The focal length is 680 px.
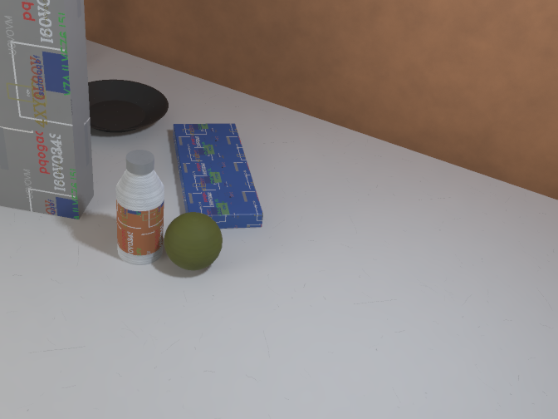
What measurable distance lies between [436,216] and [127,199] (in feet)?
1.408

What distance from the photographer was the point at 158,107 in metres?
1.055

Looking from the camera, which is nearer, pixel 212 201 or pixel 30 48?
pixel 30 48

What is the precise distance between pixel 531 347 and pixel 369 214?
0.268m

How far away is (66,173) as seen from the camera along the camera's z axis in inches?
31.34

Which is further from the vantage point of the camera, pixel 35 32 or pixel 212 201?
pixel 212 201

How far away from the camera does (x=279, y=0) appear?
1.137m

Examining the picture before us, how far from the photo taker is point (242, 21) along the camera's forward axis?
3.896 ft

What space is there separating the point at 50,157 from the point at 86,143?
4.9cm

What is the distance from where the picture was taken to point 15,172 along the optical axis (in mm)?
805

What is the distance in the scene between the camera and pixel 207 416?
0.630 metres

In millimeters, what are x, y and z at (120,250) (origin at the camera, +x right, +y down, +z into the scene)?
(-182, 47, 781)

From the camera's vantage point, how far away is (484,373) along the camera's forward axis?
2.344 ft

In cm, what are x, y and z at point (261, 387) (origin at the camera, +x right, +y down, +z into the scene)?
(-1.7, 17.4, 66.4)

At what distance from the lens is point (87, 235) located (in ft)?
2.670

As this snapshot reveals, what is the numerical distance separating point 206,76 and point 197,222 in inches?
23.36

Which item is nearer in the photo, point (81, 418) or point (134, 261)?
point (81, 418)
